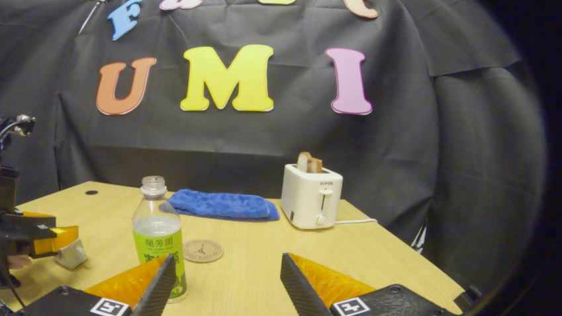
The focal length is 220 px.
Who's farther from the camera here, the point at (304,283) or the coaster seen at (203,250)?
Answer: The coaster seen at (203,250), I'd say.
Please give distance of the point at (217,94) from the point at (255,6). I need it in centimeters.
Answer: About 53.4 centimeters apart.
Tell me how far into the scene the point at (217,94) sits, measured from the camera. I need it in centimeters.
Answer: It's roughly 70.6 centimeters from the lens.
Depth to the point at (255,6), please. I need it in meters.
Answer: The camera is 0.718 meters from the point at (255,6).
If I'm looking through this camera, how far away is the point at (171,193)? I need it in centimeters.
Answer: I'd estimate 69.2 centimeters.
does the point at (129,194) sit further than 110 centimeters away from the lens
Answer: No
